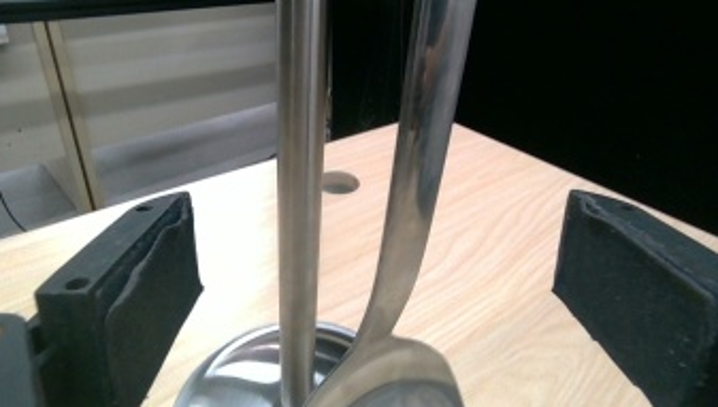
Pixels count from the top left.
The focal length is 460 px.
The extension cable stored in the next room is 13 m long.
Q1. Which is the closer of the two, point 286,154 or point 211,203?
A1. point 286,154

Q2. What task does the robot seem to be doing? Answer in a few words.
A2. Reaching to grasp a metal utensil

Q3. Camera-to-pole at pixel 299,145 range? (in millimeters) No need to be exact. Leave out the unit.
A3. 166

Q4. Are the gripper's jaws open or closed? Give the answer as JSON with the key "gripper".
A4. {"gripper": "open"}

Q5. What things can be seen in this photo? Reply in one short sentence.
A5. Two black gripper jaws, a vertical metal pole, a curved metal utensil and a shiny round metal piece are seen at a wooden table with a hole in it.

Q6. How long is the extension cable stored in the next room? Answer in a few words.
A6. 13 m

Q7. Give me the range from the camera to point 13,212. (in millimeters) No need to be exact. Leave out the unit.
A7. 1338

